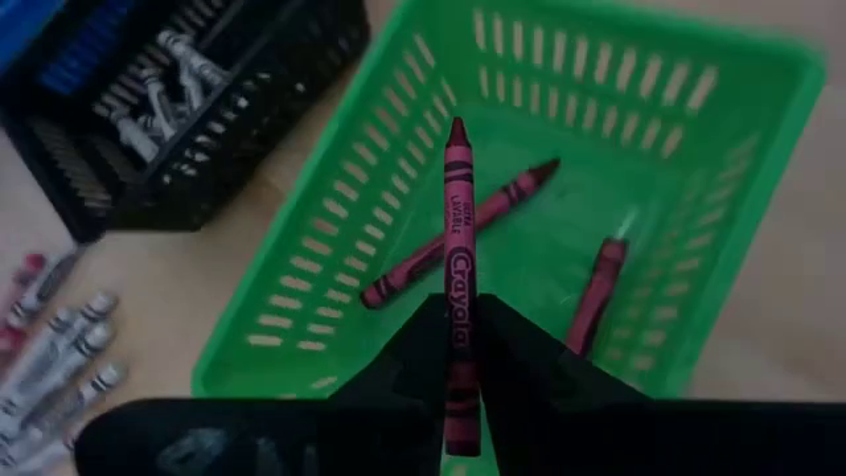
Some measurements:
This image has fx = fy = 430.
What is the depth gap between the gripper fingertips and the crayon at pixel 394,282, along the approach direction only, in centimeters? 5.1 cm
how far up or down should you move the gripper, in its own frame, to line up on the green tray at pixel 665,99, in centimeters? Up: 5.2 cm
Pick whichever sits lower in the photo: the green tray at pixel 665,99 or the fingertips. The fingertips
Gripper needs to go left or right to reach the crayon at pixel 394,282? Left
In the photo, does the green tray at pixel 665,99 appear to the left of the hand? No
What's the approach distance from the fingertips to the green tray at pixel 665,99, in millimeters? 39 mm
